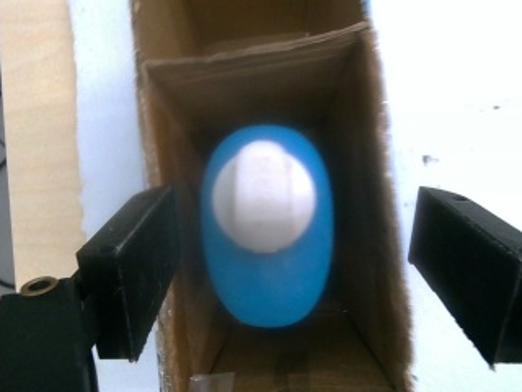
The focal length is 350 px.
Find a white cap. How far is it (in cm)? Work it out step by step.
Position in the image: (263, 193)
Edges: (228, 235), (299, 163)
Apparent size = √((299 − 228)² + (235 − 163)²) = 101 px
Physical size ≈ 3.2 cm
Distance from the camera = focal length × physical size ÷ apparent size = 350 × 3.2 ÷ 101 = 11.1 cm
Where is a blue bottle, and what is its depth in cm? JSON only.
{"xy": [268, 232], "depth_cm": 11.0}
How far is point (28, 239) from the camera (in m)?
0.331
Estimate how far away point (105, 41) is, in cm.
32.8
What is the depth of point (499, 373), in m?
0.278
